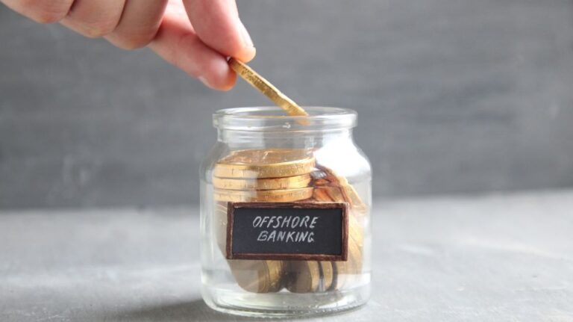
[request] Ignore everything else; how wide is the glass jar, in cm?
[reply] 7.1 cm.
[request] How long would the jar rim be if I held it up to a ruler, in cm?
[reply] 6.1 cm.
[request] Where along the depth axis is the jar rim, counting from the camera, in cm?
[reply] 51.6 cm.
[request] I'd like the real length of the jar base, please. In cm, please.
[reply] 6.8 cm.
